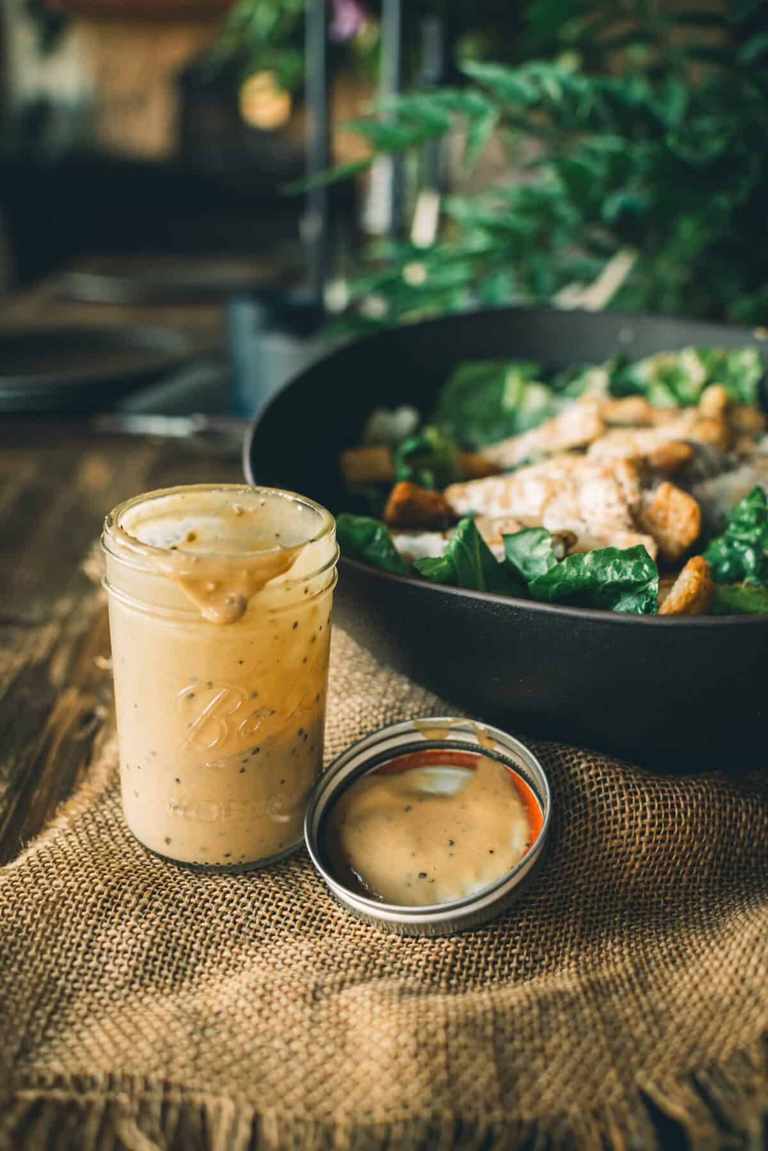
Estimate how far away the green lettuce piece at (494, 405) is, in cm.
75.3
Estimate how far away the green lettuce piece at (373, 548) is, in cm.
56.0
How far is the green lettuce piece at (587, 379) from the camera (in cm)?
76.7
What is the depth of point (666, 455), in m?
0.63
